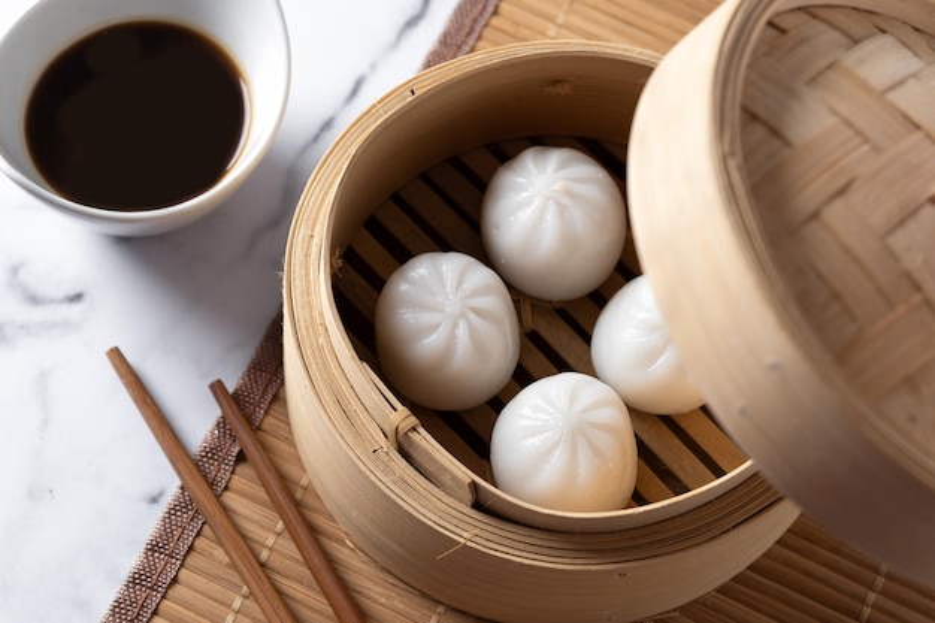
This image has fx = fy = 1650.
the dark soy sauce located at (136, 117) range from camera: 54.2 centimetres
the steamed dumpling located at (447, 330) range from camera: 50.5 centimetres
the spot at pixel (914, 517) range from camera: 40.6 centimetres
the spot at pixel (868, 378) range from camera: 40.6 centimetres
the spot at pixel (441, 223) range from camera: 54.5 centimetres
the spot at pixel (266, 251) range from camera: 56.4 centimetres
